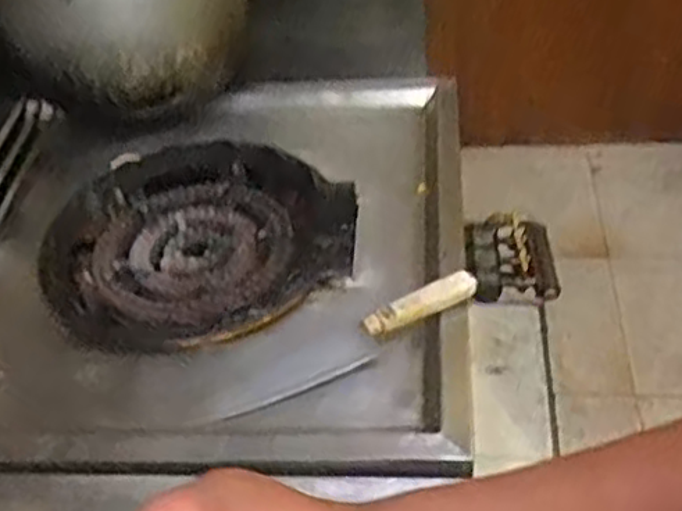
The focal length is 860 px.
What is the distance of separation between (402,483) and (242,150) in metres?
0.533

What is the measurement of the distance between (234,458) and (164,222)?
37.6cm

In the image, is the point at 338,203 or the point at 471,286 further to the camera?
the point at 338,203

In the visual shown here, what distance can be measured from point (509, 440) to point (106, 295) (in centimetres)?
99.6

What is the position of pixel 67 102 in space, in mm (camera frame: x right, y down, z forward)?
(-364, -204, 1147)

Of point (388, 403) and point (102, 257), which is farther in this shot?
point (102, 257)

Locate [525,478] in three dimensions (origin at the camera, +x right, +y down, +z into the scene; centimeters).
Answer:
(8.8, 10.7, 41.0)

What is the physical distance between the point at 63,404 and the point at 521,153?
1.785 meters

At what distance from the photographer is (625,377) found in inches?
71.18

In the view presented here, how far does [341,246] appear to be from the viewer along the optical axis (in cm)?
97.8

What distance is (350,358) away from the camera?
837mm

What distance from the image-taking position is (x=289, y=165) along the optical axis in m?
1.065

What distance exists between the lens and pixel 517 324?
1.828 meters

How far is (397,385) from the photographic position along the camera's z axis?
2.708 ft

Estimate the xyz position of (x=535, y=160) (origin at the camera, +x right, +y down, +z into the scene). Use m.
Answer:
(0.546, -0.267, 2.402)

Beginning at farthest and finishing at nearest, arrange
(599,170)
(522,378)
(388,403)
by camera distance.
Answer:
(599,170) → (522,378) → (388,403)

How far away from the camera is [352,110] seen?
3.958 feet

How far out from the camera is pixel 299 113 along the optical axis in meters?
1.208

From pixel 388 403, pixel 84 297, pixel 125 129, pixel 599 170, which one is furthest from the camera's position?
pixel 599 170

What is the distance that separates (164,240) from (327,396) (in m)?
0.322

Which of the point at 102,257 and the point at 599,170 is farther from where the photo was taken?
the point at 599,170

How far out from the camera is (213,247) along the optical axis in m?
1.012

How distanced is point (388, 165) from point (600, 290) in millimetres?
818
